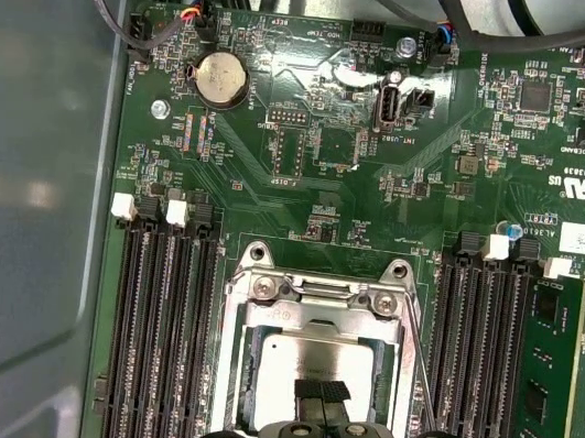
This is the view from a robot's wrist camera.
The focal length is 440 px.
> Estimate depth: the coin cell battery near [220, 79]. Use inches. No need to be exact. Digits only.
7
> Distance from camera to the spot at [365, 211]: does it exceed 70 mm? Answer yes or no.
Yes
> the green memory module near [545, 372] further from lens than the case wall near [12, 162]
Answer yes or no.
Yes
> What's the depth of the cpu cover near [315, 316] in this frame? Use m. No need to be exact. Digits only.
0.17
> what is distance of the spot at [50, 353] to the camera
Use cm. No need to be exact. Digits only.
15
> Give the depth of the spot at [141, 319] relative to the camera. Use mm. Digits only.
172
